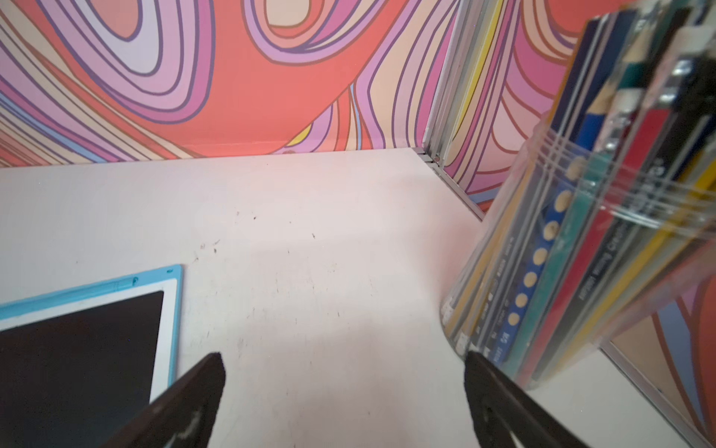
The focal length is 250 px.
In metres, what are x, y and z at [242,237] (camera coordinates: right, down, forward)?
(-0.114, 0.013, 0.262)

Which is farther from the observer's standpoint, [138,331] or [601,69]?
[138,331]

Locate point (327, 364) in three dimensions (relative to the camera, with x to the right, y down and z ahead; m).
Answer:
(-0.017, 0.093, 0.178)

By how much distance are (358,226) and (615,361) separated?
246mm

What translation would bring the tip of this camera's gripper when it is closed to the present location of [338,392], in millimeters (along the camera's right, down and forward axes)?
(-9, 54, 71)

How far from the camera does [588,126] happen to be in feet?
0.332

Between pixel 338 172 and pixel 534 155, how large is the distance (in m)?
0.278

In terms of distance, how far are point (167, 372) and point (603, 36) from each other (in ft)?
0.908

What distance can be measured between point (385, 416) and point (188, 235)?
0.236 m

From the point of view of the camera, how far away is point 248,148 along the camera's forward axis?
411mm

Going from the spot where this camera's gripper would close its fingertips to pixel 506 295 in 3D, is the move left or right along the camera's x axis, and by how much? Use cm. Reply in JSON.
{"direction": "right", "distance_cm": 9.0}

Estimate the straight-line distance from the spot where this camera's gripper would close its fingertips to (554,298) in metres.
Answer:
0.109

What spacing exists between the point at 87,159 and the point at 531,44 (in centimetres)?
61.4

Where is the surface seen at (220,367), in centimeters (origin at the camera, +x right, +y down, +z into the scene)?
(-4.8, 5.0, 9.3)

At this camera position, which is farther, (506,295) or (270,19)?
(270,19)

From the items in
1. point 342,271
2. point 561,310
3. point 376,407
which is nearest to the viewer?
point 561,310

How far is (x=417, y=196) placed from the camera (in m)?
0.353

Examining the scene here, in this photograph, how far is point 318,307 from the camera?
0.690 ft

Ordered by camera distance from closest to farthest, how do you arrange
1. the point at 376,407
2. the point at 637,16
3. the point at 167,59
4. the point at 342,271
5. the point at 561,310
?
1. the point at 637,16
2. the point at 561,310
3. the point at 376,407
4. the point at 342,271
5. the point at 167,59

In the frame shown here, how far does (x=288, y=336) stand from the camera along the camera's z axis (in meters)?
0.190

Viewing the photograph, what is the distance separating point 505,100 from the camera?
34.2 cm

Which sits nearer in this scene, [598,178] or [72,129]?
[598,178]

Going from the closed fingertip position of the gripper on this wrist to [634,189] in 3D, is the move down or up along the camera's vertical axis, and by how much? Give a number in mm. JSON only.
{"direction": "up", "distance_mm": 63}

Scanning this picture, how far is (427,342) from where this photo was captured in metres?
0.197

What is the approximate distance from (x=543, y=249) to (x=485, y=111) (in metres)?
0.316

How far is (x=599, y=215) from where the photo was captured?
0.105m

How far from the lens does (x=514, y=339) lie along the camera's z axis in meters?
0.150
